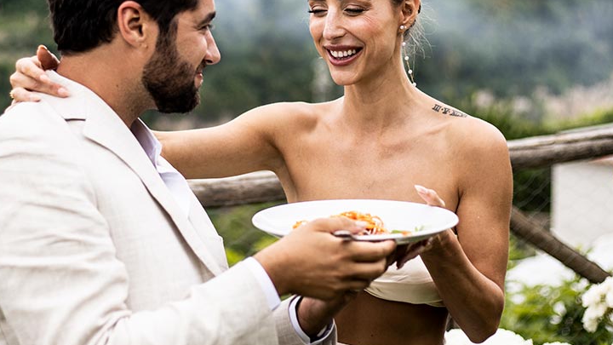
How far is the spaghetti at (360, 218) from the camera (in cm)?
166.3
